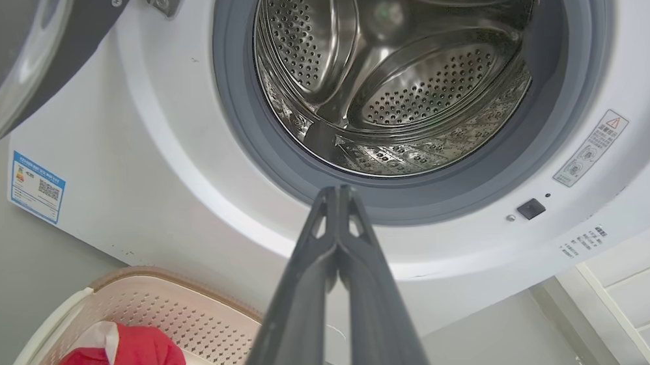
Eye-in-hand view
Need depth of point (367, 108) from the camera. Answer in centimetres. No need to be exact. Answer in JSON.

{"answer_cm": 71}

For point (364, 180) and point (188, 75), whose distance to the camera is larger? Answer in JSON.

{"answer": "point (364, 180)"}

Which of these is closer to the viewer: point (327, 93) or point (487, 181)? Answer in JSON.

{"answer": "point (487, 181)"}

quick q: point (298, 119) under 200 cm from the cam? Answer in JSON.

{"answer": true}

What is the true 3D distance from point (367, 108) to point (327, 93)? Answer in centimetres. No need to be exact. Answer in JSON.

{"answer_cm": 9}

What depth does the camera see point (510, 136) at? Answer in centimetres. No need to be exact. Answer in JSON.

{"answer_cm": 34}

